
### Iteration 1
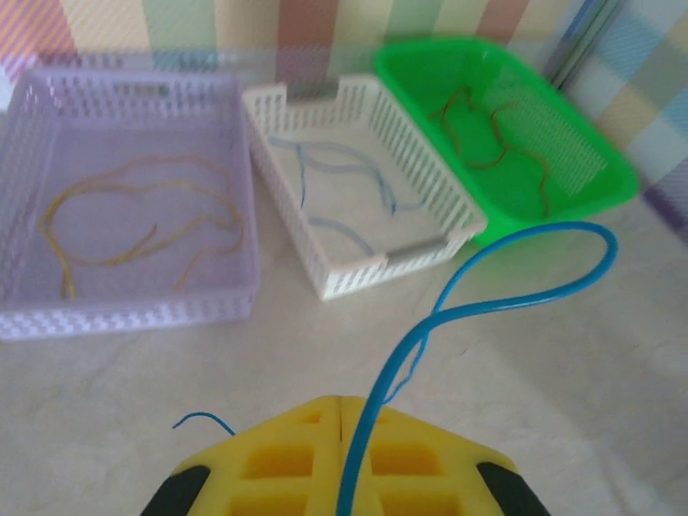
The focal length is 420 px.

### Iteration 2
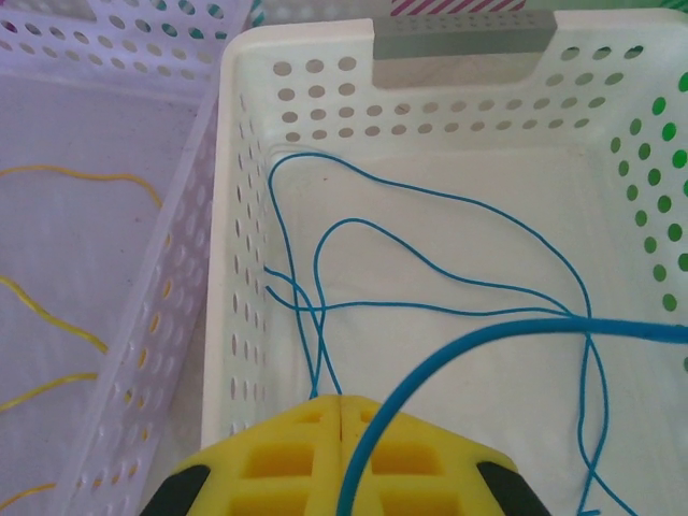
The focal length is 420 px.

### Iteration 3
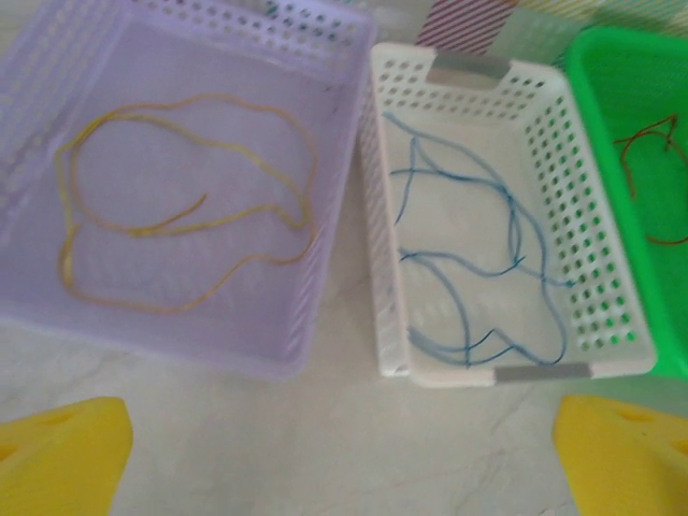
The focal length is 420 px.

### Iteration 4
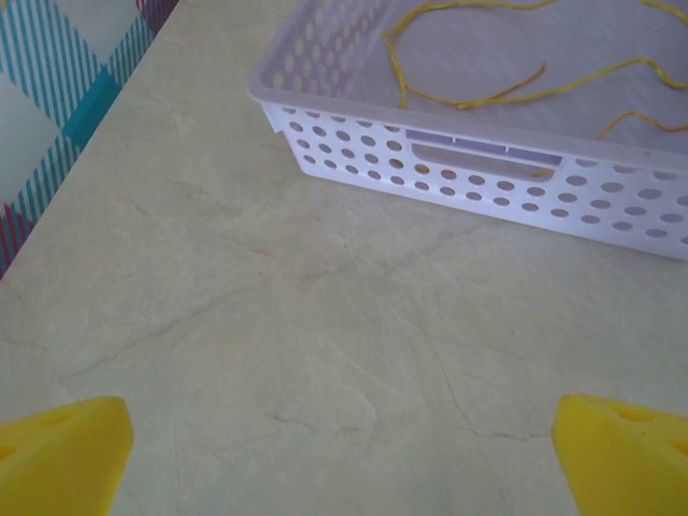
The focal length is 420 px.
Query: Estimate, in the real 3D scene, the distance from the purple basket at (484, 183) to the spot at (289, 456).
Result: 17.2 cm.
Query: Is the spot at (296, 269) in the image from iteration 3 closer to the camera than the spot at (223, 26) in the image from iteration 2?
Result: No.
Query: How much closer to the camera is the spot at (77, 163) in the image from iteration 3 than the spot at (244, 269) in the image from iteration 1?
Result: 12.9 cm.
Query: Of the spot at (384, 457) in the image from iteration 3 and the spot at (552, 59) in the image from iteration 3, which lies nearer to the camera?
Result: The spot at (384, 457) in the image from iteration 3.
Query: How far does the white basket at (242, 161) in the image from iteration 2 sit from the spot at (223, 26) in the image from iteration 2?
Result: 8.7 cm.
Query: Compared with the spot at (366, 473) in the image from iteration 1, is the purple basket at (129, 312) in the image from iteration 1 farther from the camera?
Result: Yes.
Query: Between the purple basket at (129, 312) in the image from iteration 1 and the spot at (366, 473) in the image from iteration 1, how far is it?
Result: 38.1 cm.
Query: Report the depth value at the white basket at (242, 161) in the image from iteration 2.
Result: 17.7 cm.
